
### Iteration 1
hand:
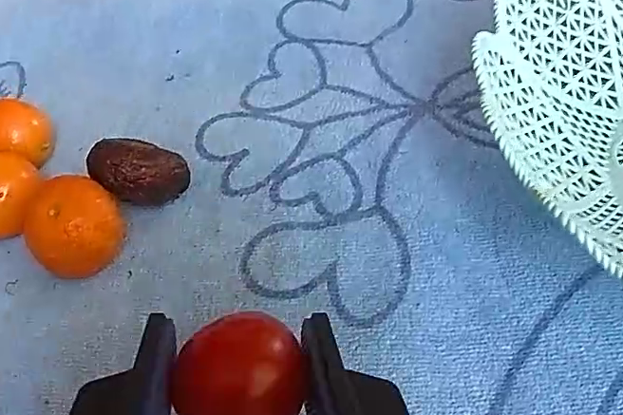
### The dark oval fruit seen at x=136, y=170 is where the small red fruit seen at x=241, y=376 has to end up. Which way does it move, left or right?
left

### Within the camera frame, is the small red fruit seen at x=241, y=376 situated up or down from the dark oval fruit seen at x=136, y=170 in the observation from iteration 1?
down

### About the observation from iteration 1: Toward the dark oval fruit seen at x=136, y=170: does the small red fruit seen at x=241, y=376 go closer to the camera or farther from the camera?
farther


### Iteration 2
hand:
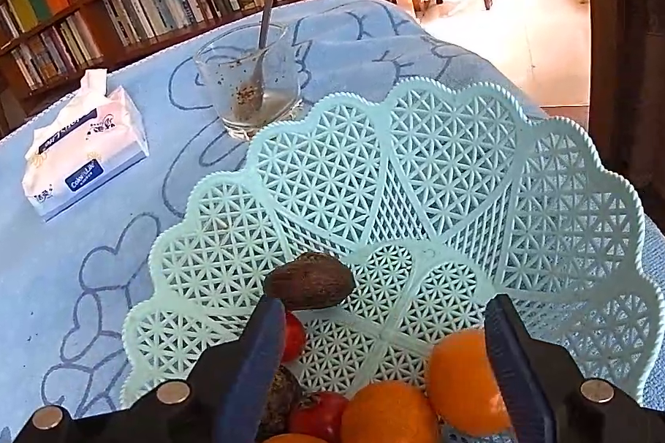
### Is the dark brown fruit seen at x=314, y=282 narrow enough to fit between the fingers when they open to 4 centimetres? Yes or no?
yes

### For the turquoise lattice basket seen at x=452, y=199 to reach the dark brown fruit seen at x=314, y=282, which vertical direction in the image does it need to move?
down

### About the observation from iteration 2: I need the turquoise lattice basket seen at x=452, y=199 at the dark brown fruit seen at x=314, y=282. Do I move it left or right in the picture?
left

